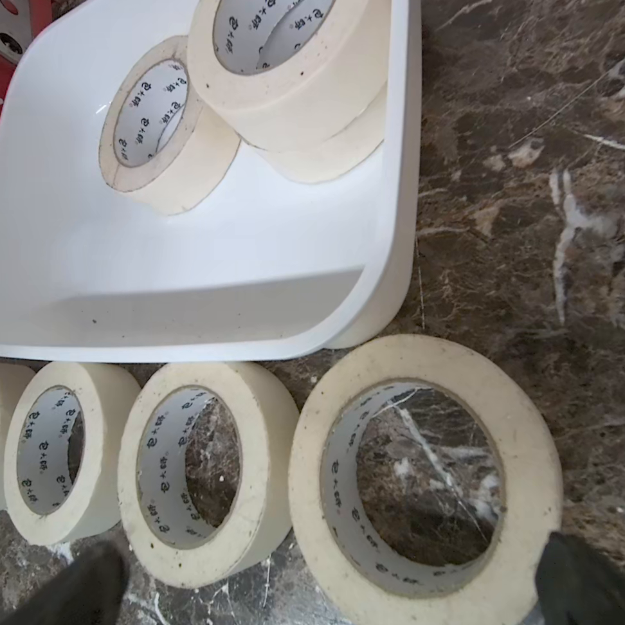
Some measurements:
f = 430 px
For someone looking through this camera's viewfinder, is the art tape roll at pixel (190, 553) on their left or right?
A: left B: right
-> A
To slide the art tape roll at pixel (190, 553) away from the centre of the photo, which side of it should you push on, left or right?
A: right B: left
-> A
